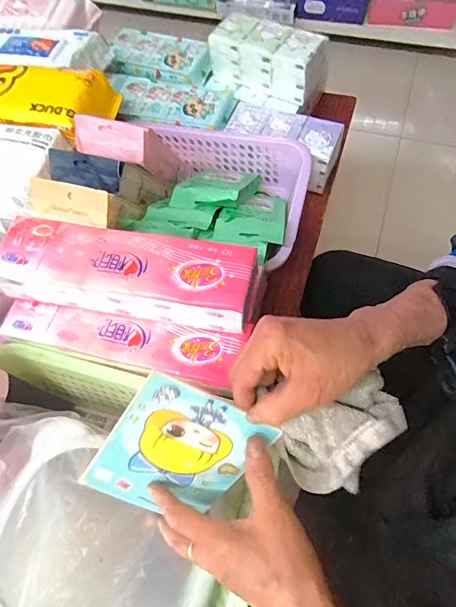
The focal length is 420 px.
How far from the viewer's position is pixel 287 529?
273 mm

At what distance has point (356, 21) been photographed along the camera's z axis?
147.6 cm

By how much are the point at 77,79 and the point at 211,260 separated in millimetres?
343

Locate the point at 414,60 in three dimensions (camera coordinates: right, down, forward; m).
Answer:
(0.659, -0.851, 1.473)

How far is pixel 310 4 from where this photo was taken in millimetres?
1482

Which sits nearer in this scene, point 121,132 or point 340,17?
point 121,132

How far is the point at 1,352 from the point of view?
466mm

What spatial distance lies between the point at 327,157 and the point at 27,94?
40.4 centimetres

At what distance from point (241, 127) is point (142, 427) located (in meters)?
0.466

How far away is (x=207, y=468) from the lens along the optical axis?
0.337 metres

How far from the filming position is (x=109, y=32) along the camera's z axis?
2021 millimetres

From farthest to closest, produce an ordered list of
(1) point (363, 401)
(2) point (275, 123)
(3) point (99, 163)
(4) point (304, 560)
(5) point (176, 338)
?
1. (2) point (275, 123)
2. (3) point (99, 163)
3. (5) point (176, 338)
4. (1) point (363, 401)
5. (4) point (304, 560)

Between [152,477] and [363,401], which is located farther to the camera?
[152,477]

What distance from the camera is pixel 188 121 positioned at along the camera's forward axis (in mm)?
626

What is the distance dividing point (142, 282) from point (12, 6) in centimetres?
62.2

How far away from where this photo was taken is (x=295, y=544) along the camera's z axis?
268 millimetres

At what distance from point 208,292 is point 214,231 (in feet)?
0.415

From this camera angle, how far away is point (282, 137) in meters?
0.588

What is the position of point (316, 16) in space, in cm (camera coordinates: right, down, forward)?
(31.9, -102.2, 151.7)

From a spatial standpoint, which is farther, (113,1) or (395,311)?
(113,1)

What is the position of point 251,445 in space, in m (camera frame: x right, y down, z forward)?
(0.018, 0.105, 0.303)

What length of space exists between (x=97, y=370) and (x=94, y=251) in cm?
12.5

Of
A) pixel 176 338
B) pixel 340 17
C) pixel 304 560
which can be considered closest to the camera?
pixel 304 560
